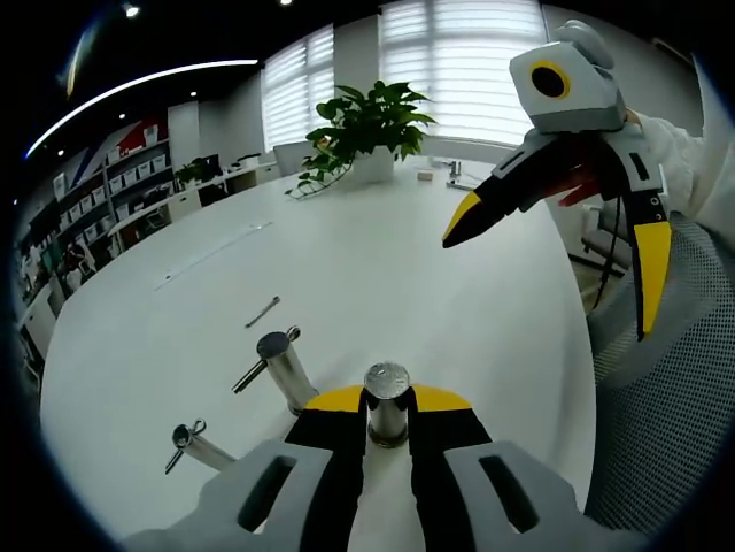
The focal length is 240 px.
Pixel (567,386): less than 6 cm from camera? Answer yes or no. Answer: No
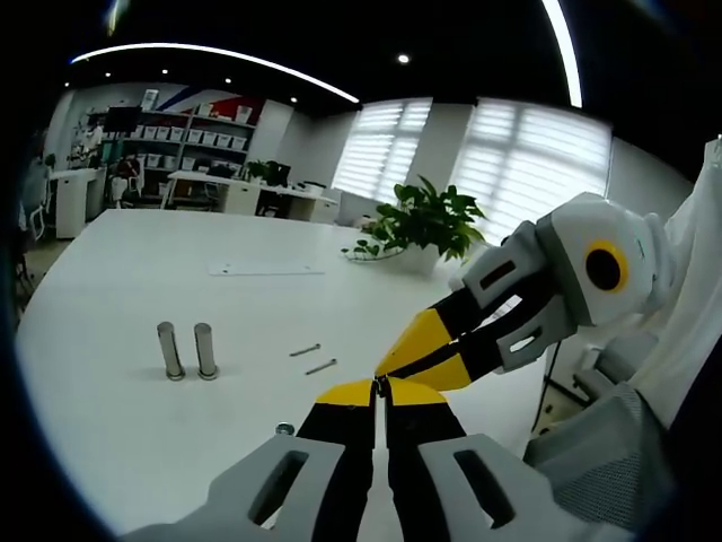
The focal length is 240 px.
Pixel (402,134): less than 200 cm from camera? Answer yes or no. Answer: No
